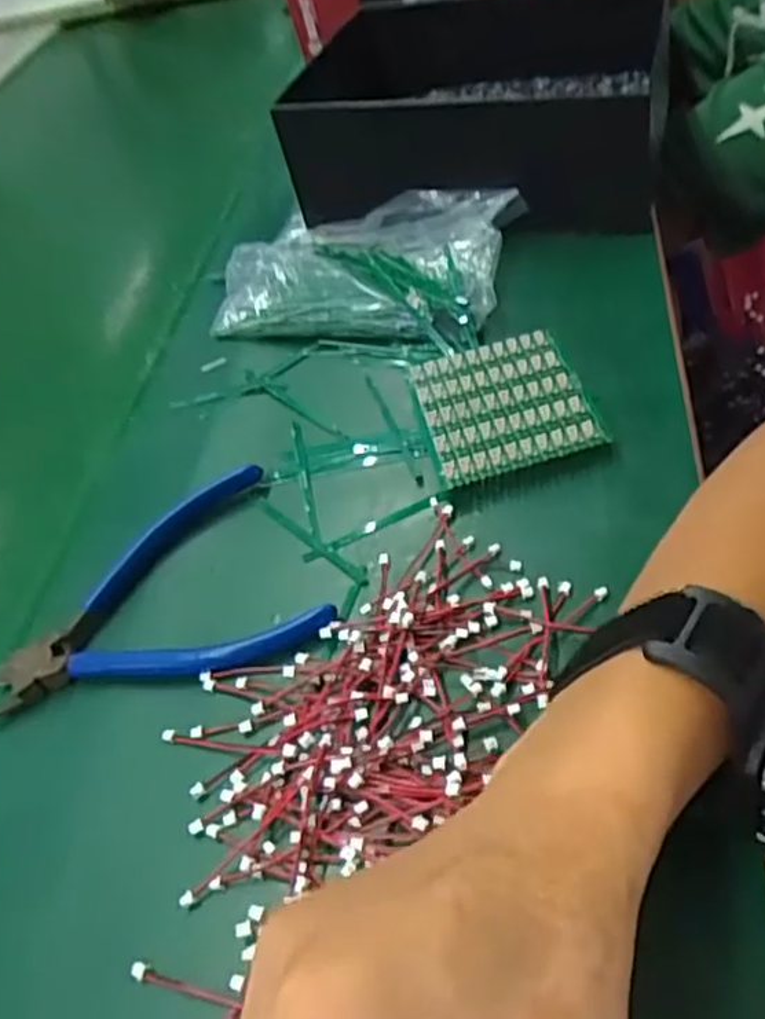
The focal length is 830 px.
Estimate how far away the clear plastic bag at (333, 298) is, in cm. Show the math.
Endpoints: (225, 265), (497, 263)
Actual size ≈ 16.6 cm
Apparent size = √((497 - 225)² + (265 - 263)²) = 272 px
Distance from the camera = focal length · actual size / apparent size = 830 · 16.6 / 272 = 50.7 cm
